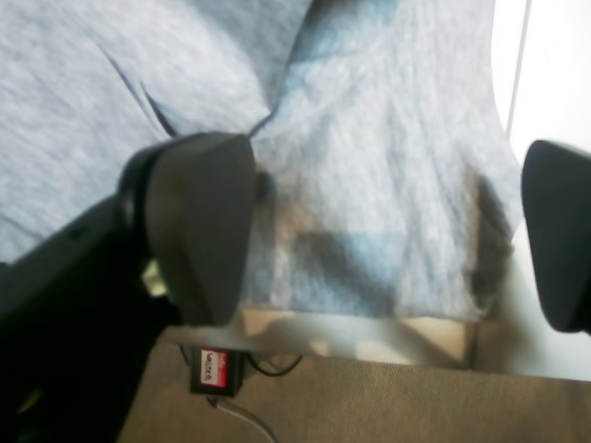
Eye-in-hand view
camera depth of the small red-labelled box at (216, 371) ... 96 centimeters.
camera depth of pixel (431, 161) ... 14 centimeters.
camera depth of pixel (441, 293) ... 15 centimeters.
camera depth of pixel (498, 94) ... 15 centimeters.
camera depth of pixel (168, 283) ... 8 centimeters.
